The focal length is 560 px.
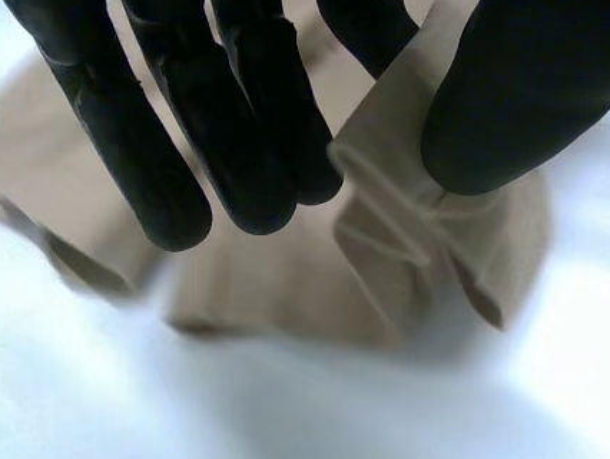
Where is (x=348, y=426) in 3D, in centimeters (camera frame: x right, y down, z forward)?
(1.7, 7.7, 21.7)

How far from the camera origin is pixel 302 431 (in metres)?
0.216

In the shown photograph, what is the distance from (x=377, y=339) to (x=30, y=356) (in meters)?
0.169

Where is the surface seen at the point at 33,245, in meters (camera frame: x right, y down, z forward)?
(-0.155, 0.010, 0.327)

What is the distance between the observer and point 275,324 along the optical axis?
9.94 inches

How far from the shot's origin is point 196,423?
23.2 cm

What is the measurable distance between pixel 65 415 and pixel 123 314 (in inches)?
2.04

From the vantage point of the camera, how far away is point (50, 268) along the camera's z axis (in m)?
0.313

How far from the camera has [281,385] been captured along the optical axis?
232mm

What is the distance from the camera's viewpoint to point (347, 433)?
21.5 cm

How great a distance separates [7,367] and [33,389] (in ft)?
0.074

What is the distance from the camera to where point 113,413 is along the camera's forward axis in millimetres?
245

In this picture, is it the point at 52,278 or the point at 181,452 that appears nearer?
the point at 181,452

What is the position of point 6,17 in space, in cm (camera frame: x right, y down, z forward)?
(-29.4, -20.8, 56.6)

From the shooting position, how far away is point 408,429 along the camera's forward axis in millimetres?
212

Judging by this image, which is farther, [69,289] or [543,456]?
[69,289]

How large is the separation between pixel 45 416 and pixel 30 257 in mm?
106

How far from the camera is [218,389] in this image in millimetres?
242

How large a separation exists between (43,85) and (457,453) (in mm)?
402

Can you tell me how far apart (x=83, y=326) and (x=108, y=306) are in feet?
0.048
